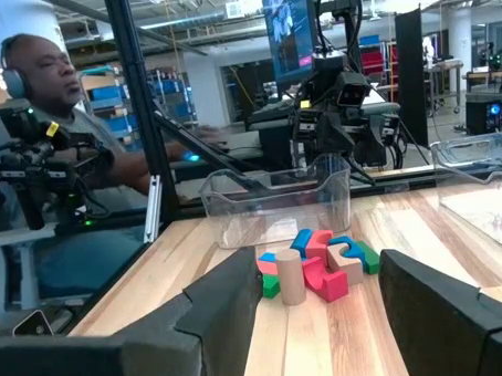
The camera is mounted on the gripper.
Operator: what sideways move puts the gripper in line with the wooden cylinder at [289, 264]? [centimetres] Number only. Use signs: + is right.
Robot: -0.8
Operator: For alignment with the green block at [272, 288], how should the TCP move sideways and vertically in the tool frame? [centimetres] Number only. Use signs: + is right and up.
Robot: [-2.8, -19.7]
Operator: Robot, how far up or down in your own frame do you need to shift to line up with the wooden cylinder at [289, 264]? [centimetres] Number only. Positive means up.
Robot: -15.6
